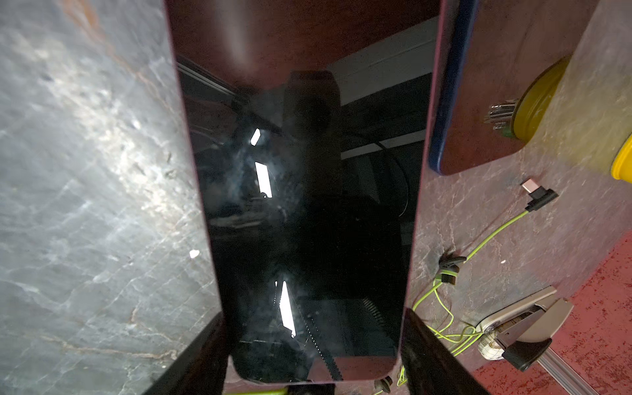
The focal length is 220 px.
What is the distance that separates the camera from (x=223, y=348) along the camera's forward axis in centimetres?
8.7

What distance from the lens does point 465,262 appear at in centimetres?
21.3

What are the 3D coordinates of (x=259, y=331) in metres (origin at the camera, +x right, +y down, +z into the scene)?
(-0.022, 0.051, 0.089)

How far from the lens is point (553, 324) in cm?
32.0

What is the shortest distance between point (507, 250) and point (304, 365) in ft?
0.815

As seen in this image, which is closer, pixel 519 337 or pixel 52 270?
pixel 52 270

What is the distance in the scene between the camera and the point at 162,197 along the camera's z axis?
0.088 meters

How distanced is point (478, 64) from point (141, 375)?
24.2cm

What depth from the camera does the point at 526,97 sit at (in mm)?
115

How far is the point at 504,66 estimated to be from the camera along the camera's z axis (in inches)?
3.97

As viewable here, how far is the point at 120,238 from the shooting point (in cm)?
9.0

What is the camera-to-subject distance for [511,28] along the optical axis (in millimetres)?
92

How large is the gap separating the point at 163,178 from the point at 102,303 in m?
0.069

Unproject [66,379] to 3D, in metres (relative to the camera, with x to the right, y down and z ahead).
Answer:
(-0.133, 0.092, 0.119)

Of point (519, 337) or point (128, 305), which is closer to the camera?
point (128, 305)

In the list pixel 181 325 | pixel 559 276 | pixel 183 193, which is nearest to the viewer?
pixel 183 193

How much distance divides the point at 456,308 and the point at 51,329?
1.136 ft
